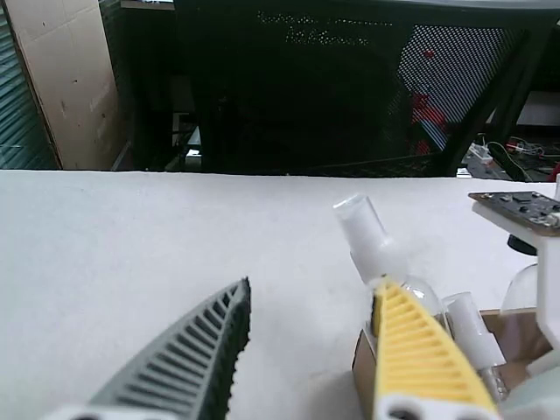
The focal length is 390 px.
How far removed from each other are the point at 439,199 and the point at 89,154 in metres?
1.01

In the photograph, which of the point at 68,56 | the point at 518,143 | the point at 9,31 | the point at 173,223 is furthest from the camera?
the point at 518,143

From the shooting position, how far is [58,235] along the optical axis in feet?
1.16

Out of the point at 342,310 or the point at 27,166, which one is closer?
the point at 342,310

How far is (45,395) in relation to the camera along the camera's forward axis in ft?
0.79

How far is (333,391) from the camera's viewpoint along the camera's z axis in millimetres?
252

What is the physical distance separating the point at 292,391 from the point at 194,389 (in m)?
0.19

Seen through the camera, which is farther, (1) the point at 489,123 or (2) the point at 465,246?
(1) the point at 489,123

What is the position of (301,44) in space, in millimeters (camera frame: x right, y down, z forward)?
(24, -197, 468)

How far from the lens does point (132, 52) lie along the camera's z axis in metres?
1.47

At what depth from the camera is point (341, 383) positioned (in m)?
0.26

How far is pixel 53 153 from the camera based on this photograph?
980 mm

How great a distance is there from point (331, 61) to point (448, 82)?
17.0 cm

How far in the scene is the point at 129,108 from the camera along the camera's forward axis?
4.733 feet

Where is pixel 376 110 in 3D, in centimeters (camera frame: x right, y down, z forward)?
(13.6, -14.2, 55.8)

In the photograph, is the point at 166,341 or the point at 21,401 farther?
the point at 21,401

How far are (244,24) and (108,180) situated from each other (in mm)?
235

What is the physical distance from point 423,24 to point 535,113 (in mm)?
2224

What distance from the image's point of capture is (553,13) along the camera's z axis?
1.395ft

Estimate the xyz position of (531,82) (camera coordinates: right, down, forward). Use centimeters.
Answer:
(125.4, -64.2, 197.3)

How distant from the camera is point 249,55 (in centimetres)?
49.4

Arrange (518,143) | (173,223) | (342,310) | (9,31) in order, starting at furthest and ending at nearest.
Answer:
(518,143), (9,31), (173,223), (342,310)

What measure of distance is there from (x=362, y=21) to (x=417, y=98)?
0.18 metres
